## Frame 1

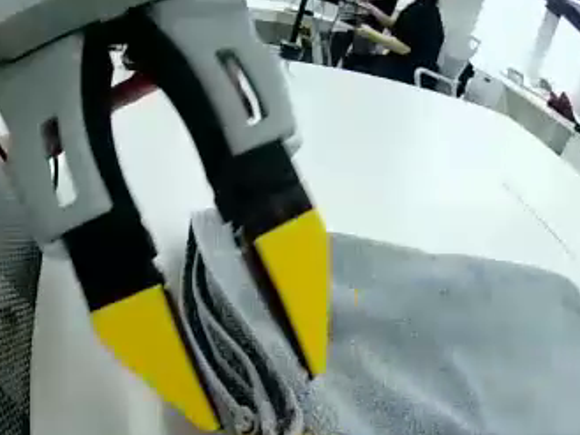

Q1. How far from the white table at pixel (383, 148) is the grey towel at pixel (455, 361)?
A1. 30.9 centimetres

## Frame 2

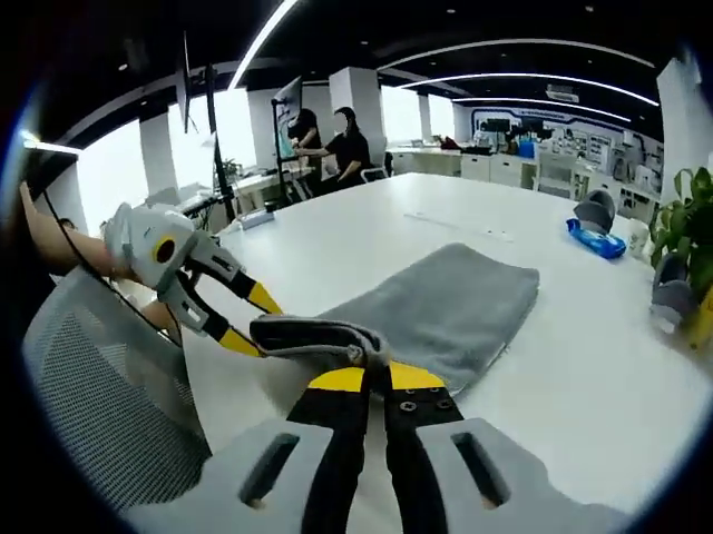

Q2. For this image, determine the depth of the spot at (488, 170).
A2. 232.0 centimetres

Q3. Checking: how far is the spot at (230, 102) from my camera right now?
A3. 312.0 centimetres

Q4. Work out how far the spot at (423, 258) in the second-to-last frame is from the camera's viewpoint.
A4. 28.5 centimetres

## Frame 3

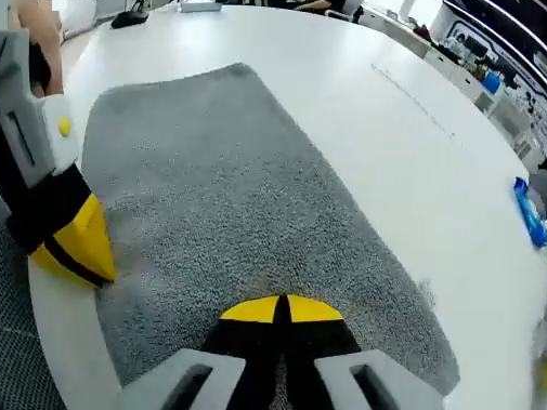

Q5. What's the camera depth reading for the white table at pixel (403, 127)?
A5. 25.9 centimetres

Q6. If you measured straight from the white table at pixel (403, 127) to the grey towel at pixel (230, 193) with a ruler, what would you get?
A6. 25.1 centimetres

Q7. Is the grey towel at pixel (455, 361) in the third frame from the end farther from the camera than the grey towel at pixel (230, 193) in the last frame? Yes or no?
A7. yes

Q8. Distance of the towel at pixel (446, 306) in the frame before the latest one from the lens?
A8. 26.4 centimetres

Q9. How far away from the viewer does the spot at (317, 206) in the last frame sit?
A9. 15.2 centimetres

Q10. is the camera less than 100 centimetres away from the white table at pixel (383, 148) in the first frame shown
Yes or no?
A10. yes

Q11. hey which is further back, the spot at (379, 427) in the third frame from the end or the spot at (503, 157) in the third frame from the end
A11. the spot at (503, 157) in the third frame from the end

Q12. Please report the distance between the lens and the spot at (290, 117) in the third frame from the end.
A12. 11.6 centimetres

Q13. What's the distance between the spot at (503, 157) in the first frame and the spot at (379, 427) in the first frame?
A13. 62.5 centimetres

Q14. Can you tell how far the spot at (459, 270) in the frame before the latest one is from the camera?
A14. 32.0 centimetres

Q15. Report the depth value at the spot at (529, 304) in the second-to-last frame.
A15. 24.9 centimetres

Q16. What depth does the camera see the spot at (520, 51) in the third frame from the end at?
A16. 426.5 centimetres

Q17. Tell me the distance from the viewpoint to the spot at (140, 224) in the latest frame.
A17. 12.1 centimetres

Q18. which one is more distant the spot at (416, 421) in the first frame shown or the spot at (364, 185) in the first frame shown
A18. the spot at (364, 185) in the first frame shown

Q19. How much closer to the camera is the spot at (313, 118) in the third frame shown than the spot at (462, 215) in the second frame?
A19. 35.8 centimetres

